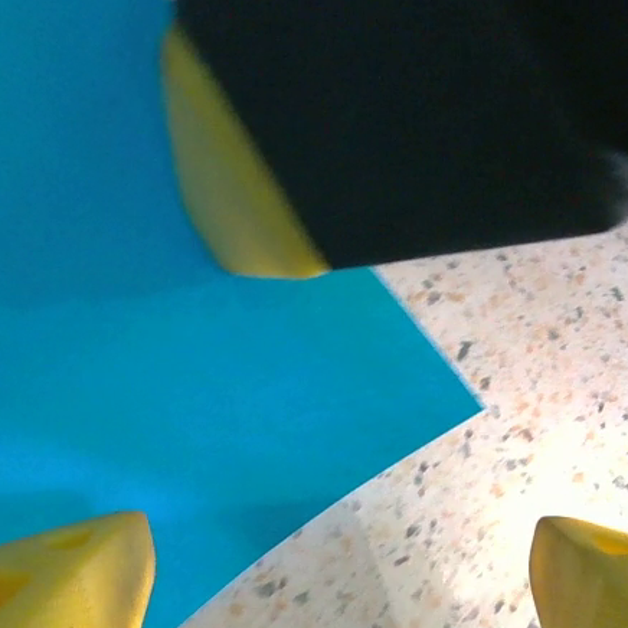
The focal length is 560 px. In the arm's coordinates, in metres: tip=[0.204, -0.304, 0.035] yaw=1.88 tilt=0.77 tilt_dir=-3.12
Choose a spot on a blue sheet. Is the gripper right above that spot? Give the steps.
Blue sheet: pixel (71, 366)
Spot straight below the gripper: (310, 535)
Gap right in the picture: about -0.049 m
Gap up in the picture: about 0.031 m
Picture right, in the arm's axes = (cos(yaw), sin(yaw)) = (cos(1.88), sin(1.88)) = (-0.304, 0.953)
Picture up, in the arm's axes = (-sin(yaw), cos(yaw)) = (-0.953, -0.304)
Move = gap right * picture right + gap up * picture up = -0.049 * (-0.304, 0.953) + 0.031 * (-0.953, -0.304) = (-0.015, -0.056) m
Target = tip + move = (0.204, -0.304) + (-0.015, -0.056) = (0.189, -0.360) m
Length of the move = sqrt((-0.015)^2 + (-0.056)^2) = 0.058 m
Lined up (within 0.02 m)? 0.058 >= 0.02, so no
